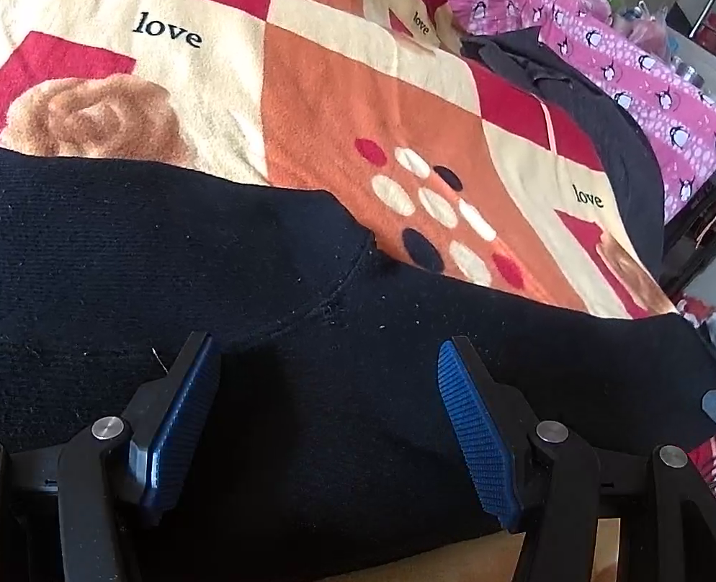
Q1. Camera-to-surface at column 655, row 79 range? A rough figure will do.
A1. 82 cm

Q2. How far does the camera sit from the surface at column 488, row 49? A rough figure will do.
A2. 85 cm

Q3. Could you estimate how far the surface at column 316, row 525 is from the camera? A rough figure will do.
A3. 11 cm

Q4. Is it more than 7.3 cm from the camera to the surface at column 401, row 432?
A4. yep

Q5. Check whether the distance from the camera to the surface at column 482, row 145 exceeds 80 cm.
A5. nope

